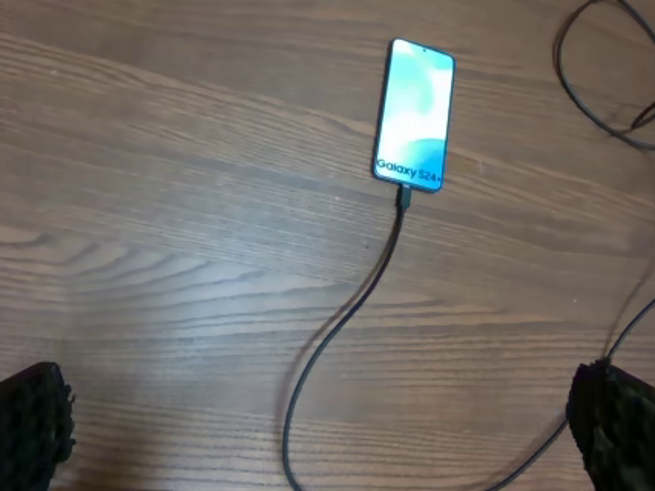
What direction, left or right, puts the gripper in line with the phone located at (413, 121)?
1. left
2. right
2
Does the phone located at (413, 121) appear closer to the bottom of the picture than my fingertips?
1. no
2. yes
1
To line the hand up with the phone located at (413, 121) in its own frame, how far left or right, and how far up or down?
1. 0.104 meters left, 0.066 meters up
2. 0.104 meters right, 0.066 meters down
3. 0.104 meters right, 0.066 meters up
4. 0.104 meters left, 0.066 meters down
2
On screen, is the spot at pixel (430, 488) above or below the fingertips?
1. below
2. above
1
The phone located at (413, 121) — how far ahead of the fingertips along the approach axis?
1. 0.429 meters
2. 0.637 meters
1
